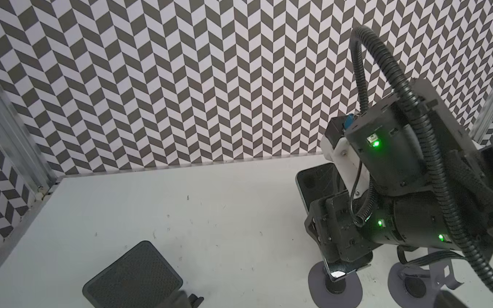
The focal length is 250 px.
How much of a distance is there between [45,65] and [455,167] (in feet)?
2.069

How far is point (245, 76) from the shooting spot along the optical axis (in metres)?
0.554

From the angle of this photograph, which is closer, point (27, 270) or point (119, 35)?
point (27, 270)

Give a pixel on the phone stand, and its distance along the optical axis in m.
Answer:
[346, 298], 0.337 m

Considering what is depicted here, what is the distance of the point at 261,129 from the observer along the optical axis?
625 mm

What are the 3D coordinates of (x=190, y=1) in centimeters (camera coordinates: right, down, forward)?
(-9.1, -25.0, 47.8)

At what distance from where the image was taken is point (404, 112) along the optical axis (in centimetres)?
13.4

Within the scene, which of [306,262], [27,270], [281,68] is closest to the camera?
[306,262]

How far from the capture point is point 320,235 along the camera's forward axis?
26.4 cm

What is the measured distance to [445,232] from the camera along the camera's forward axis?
14.3 centimetres

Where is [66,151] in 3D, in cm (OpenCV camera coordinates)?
(-36.0, -0.1, 61.8)

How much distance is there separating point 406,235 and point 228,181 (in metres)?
0.426

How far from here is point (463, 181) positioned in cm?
12.3

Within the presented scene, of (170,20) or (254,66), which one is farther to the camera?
(254,66)

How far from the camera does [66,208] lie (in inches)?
21.47

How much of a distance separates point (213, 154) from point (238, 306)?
0.362 m

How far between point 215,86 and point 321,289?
0.425 m

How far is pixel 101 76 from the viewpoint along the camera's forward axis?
1.781 feet
